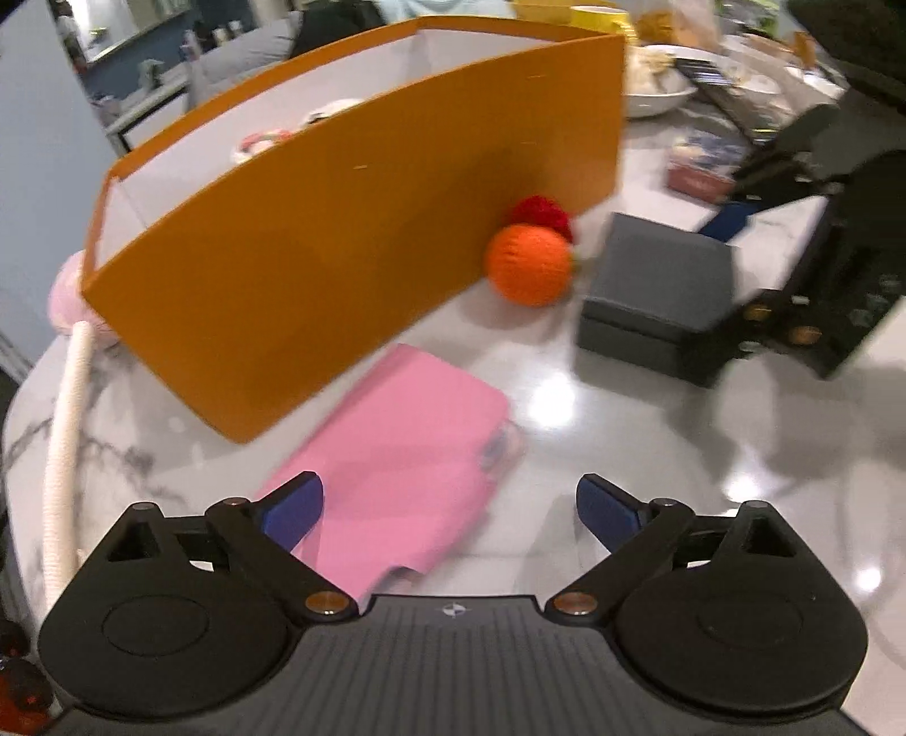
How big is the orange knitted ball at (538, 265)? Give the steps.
Actual span ≈ 4.2 cm
Endpoints: (485, 265), (571, 265)
Span in the image = 571 − 485 = 86 px
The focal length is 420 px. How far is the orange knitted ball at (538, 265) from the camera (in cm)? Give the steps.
Depth = focal length × actual span / span in the image = 420 × 4.2 / 86 = 20.5 cm
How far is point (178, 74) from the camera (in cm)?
134.8
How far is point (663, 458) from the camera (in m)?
0.159
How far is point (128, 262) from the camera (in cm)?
10.4
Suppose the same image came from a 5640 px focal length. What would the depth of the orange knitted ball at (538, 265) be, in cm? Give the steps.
Depth = focal length × actual span / span in the image = 5640 × 4.2 / 86 = 275.4 cm
